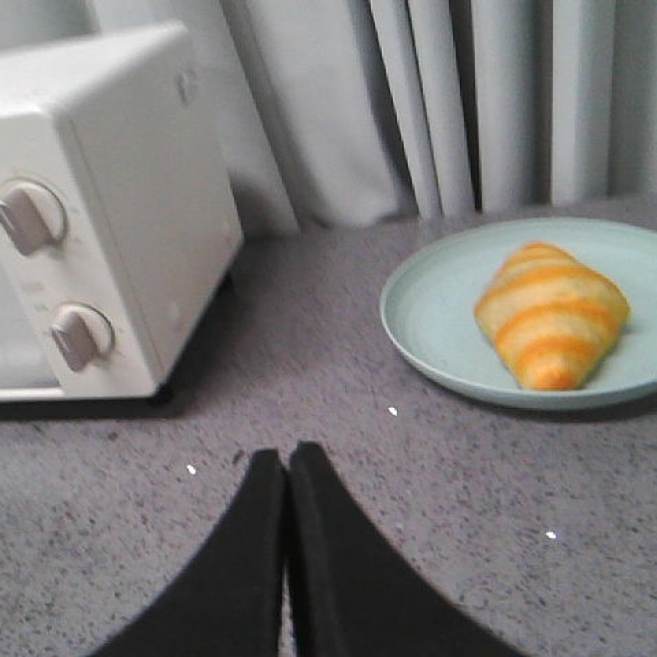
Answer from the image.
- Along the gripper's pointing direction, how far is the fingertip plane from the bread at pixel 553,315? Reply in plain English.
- Moving straight along its axis, the tool tip reaches the level of the bread at pixel 553,315 after 244 mm.
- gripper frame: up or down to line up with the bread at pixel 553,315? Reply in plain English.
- In gripper coordinates, pointing straight at the bread at pixel 553,315 requires the gripper to move down.
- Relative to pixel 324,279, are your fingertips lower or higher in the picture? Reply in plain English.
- In the picture, the fingertips appear lower than pixel 324,279.
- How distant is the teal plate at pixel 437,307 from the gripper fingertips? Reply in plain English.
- The straight-line distance between the gripper tips and the teal plate at pixel 437,307 is 366 mm.
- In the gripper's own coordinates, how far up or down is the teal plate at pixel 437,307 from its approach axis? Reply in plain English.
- The up/down offset of the teal plate at pixel 437,307 from the tool axis, in the gripper frame, is 89 mm down.
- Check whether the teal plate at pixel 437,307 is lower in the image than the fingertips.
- No.
